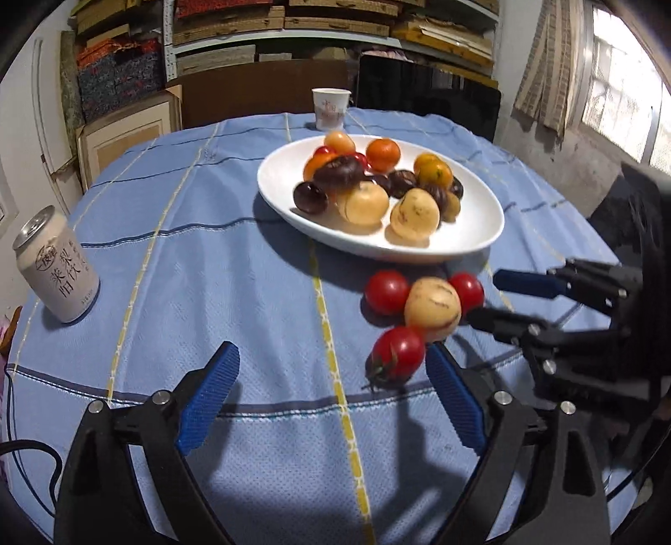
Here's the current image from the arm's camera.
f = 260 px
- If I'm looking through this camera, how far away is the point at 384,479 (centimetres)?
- 10.0 centimeters
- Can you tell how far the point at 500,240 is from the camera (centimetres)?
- 24.3 centimeters
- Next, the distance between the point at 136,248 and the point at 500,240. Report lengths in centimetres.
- 38.5 centimeters
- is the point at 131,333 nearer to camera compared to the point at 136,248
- Yes
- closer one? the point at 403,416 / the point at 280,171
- The point at 403,416
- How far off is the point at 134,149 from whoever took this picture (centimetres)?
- 40.4 centimeters
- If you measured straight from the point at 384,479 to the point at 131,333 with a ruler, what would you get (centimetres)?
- 19.0 centimeters
